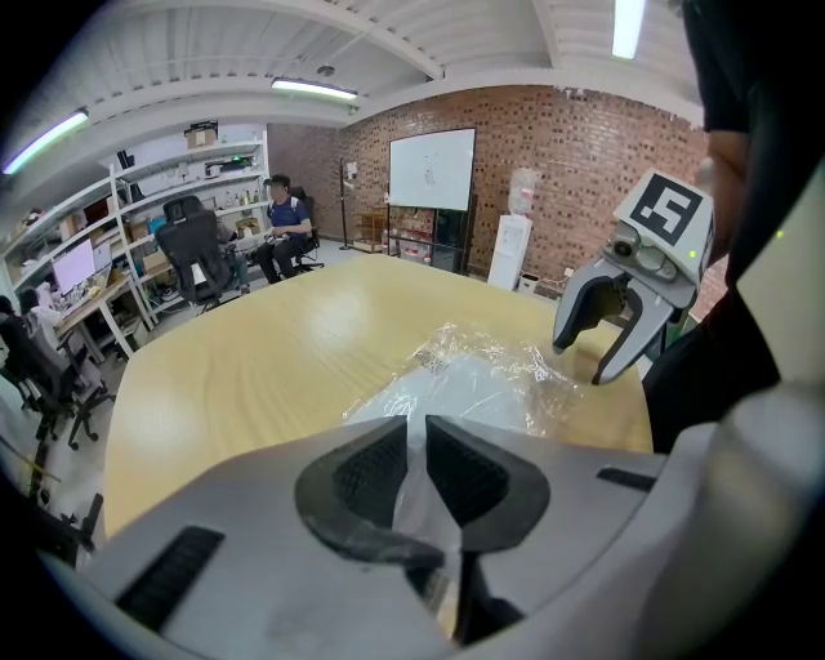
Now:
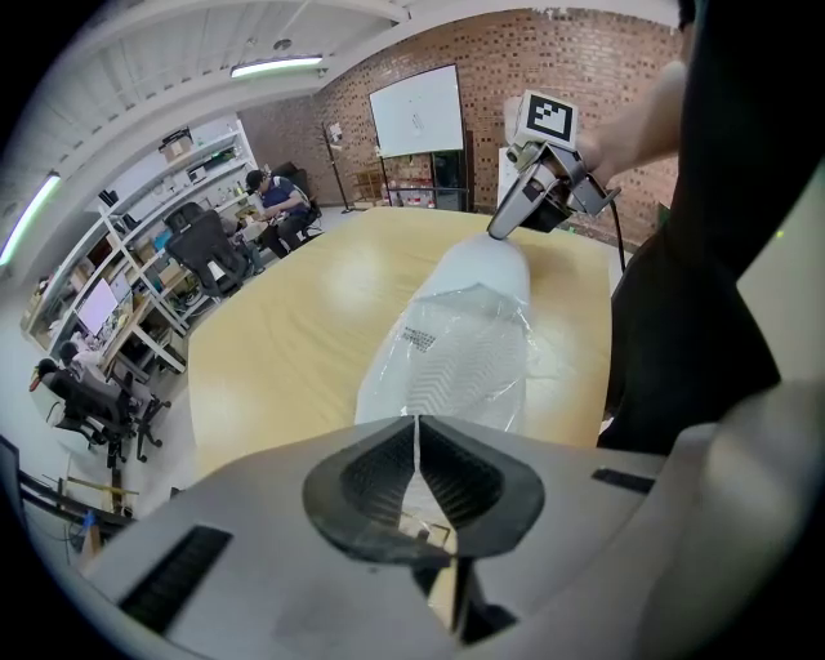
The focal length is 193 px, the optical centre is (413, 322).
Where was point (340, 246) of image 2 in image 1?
[328, 295]
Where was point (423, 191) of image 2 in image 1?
[422, 244]
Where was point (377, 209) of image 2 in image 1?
[378, 256]
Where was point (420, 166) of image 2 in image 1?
[424, 221]
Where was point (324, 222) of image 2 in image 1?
[320, 254]
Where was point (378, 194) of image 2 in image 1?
[378, 238]
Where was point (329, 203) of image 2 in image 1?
[329, 236]
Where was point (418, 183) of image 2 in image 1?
[418, 236]
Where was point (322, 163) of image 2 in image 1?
[332, 196]
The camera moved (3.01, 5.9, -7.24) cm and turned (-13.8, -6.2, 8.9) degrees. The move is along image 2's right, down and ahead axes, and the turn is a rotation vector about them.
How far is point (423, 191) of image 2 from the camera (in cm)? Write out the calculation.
Match in image 1: (422, 244)
Lens distortion: too large to triangulate
Depth by eye ≈ 226.1 cm
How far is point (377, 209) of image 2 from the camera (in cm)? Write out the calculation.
Match in image 1: (378, 256)
Lens distortion: too large to triangulate
Depth by eye ≈ 52.9 cm
